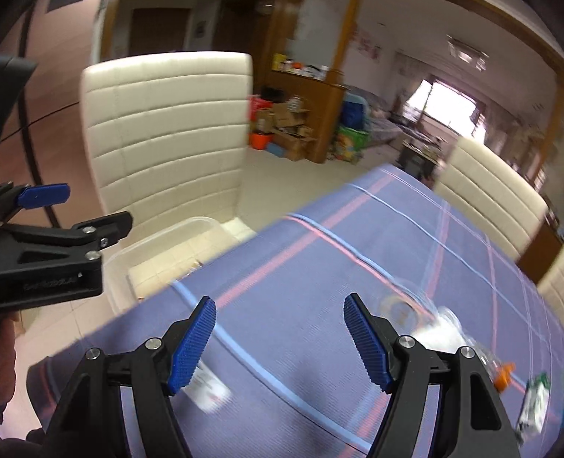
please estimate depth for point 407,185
Somewhere near 468 mm.
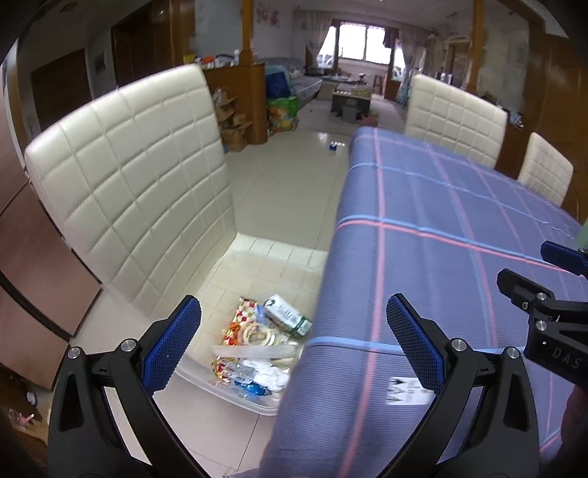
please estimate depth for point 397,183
Somewhere near 361 mm.
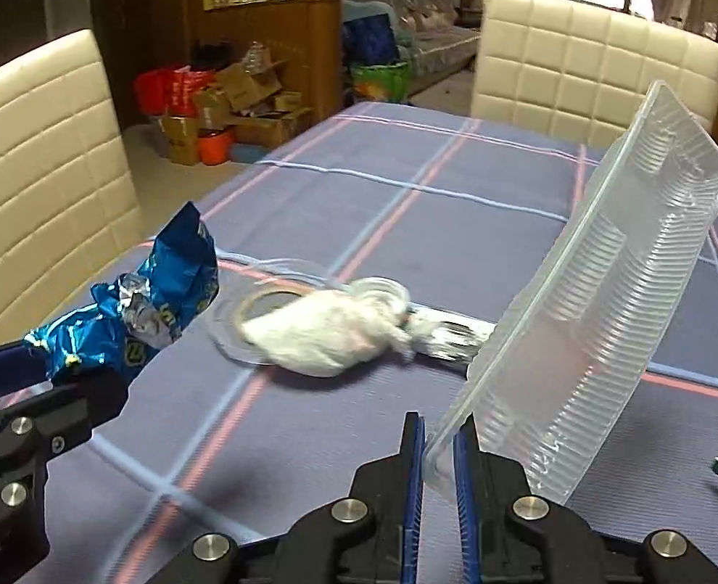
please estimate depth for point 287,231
Somewhere near 365 mm.
